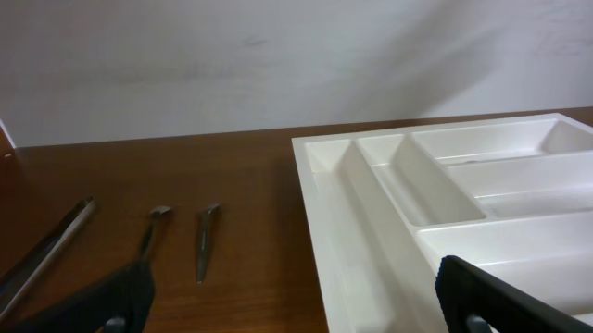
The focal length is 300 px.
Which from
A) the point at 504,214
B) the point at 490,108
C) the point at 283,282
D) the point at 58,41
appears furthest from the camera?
the point at 490,108

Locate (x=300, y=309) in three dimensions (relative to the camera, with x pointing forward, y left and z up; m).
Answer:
(0.265, -0.002, -0.126)

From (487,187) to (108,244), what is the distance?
46.9 centimetres

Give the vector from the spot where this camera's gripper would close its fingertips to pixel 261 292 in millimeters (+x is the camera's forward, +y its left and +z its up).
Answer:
(187, 33, -85)

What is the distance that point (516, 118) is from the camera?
0.47 metres

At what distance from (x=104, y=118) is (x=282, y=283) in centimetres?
51.2

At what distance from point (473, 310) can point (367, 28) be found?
1.801 ft

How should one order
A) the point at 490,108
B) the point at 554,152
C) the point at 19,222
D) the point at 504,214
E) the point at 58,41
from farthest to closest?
the point at 490,108, the point at 58,41, the point at 554,152, the point at 19,222, the point at 504,214

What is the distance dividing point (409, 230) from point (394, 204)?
3.9 centimetres

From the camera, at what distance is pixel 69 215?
1.277 ft

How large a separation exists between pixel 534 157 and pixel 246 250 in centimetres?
36.9

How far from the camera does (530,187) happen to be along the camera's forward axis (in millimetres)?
383

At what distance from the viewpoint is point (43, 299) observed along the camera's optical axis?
289mm

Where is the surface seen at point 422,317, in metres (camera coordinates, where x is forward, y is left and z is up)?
(0.244, -0.102, -0.123)

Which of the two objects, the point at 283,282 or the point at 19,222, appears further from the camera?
the point at 19,222

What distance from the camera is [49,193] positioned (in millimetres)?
452

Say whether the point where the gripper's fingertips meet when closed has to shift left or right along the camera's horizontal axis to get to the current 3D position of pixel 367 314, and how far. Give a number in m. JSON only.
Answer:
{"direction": "right", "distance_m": 0.062}

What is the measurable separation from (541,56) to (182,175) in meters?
0.70

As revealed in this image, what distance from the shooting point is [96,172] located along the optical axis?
19.72 inches

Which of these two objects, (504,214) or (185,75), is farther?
(185,75)

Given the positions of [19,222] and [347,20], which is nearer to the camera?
[19,222]

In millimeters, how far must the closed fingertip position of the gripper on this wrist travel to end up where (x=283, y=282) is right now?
212

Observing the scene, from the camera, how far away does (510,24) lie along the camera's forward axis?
1.802ft

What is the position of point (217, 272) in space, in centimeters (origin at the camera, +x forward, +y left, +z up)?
(30.6, 8.2, -10.7)

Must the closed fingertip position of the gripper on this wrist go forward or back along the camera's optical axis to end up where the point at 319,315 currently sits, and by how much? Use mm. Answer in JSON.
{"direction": "forward", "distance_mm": 164}

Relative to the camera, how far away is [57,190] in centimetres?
45.9

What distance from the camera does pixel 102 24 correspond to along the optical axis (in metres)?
0.51
